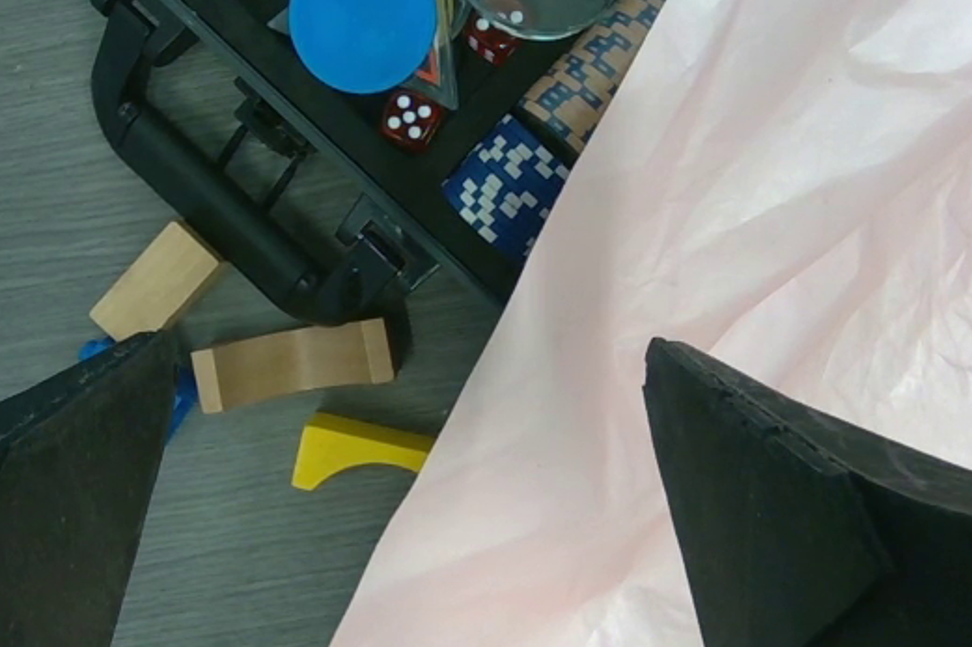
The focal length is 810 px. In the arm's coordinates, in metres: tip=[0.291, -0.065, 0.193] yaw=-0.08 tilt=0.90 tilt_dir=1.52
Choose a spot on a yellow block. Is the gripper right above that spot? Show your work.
Yellow block: pixel (347, 444)
Spot straight below the gripper: (430, 309)
Error right in the picture ≈ -0.031 m
Error up in the picture ≈ -0.051 m
Picture right, in the arm's axes = (cos(yaw), sin(yaw)) = (cos(-0.08), sin(-0.08)) = (0.997, -0.080)
Picture up, in the arm's axes = (-sin(yaw), cos(yaw)) = (0.080, 0.997)
Move = error right × picture right + error up × picture up = -0.031 × (0.997, -0.080) + (-0.051) × (0.080, 0.997) = (-0.035, -0.048) m
Target = tip + move = (0.291, -0.065) + (-0.035, -0.048) = (0.256, -0.113) m
Length of the move = √((-0.035)² + (-0.048)²) = 0.059 m
Lined up (within 0.02 m)? 0.059 ≥ 0.02, so no
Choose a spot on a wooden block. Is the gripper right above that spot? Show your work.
Wooden block: pixel (271, 366)
Spot straight below the gripper: (430, 309)
Error right in the picture ≈ -0.063 m
Error up in the picture ≈ -0.022 m
Picture right, in the arm's axes = (cos(yaw), sin(yaw)) = (cos(-0.08), sin(-0.08)) = (0.997, -0.080)
Picture up, in the arm's axes = (-sin(yaw), cos(yaw)) = (0.080, 0.997)
Move = error right × picture right + error up × picture up = -0.063 × (0.997, -0.080) + (-0.022) × (0.080, 0.997) = (-0.065, -0.017) m
Target = tip + move = (0.291, -0.065) + (-0.065, -0.017) = (0.226, -0.082) m
Length of the move = √((-0.065)² + (-0.017)²) = 0.067 m
Lined up (within 0.02 m)? 0.067 ≥ 0.02, so no
